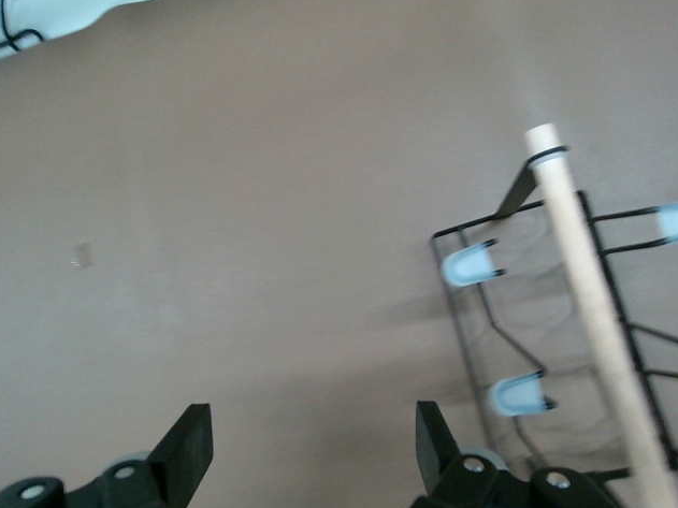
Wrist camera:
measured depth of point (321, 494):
39 centimetres
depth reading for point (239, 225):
44 centimetres
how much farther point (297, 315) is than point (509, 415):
7 centimetres
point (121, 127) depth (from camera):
49 centimetres
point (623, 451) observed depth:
33 centimetres
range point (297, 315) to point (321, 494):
17 centimetres
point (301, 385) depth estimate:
40 centimetres
